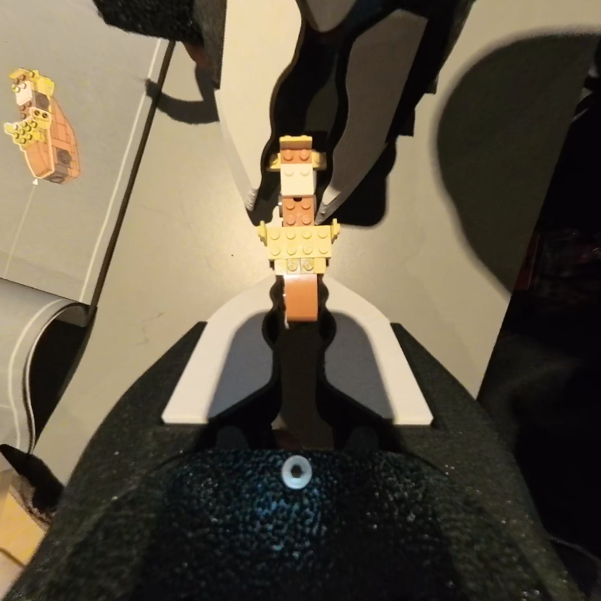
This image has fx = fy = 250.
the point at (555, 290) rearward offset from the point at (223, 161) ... 3.5 cm
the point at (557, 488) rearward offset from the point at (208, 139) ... 5.4 cm
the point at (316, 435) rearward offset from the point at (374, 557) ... 13.5 cm
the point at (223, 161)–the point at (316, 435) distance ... 19.4 cm
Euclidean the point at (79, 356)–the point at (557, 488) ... 39.1 cm
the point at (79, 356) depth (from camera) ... 16.4 cm
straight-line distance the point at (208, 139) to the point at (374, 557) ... 20.4 cm
